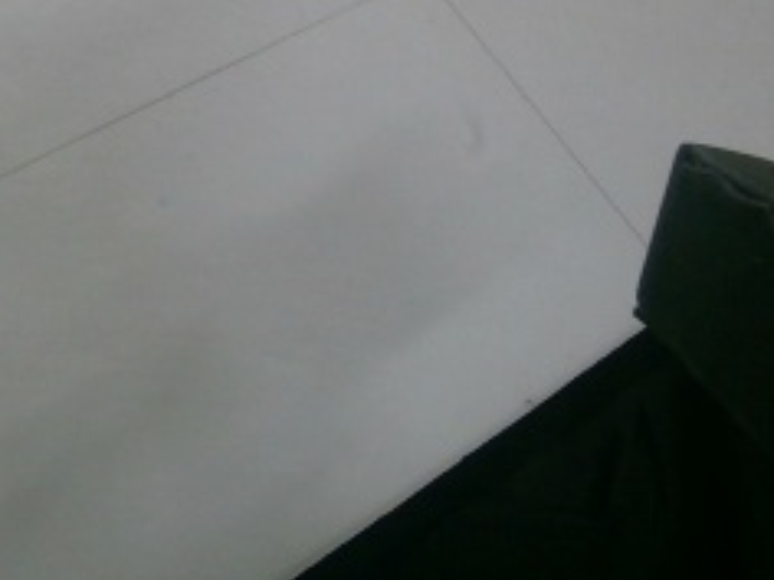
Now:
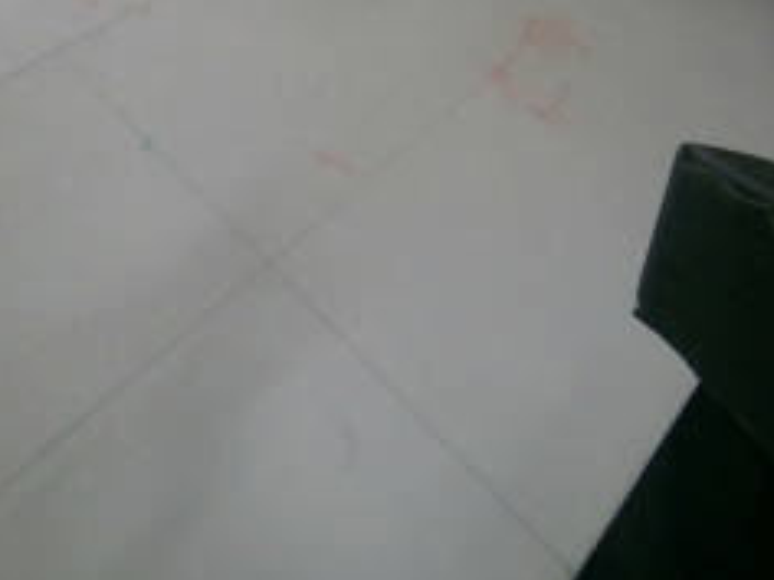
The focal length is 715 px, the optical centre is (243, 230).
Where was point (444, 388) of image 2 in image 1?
[583, 110]
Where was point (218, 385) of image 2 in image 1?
[356, 62]
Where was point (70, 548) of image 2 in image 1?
[202, 161]
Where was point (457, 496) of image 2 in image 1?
[577, 203]
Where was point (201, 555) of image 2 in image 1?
[318, 193]
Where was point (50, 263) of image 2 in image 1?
out of view
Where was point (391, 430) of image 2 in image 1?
[520, 135]
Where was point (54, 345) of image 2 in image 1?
[210, 2]
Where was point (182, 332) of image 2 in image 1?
[329, 13]
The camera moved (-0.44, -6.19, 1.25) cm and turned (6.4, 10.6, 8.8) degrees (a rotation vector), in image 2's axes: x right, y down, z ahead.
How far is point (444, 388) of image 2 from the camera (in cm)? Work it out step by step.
Match in image 1: (583, 110)
Lens distortion: small
Without the rotation = (583, 110) rotated by (-6.4, -10.6, -8.8) degrees = (415, 159)
Parallax in y = 159 - 388 = -229 px
Pixels from centre = 159 - 230 = -71 px
Depth = (focal length * move down - pixels from centre * move ahead) / parallax = (715 * (-6.19) - (-71) * 1.25) / (-229) = (-4425.85 - (-88.75)) / (-229) = -4337.1 / (-229) = 18.9 cm
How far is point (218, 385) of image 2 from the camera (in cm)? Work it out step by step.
Match in image 1: (356, 62)
Lens distortion: small
Without the rotation = (356, 62) rotated by (-6.4, -10.6, -8.8) degrees = (202, 141)
Parallax in y = 141 - 385 = -244 px
Pixels from centre = 141 - 230 = -89 px
Depth = (focal length * move down - pixels from centre * move ahead) / parallax = (715 * (-6.19) - (-89) * 1.25) / (-244) = (-4425.85 - (-111.25)) / (-244) = -4314.6 / (-244) = 17.7 cm
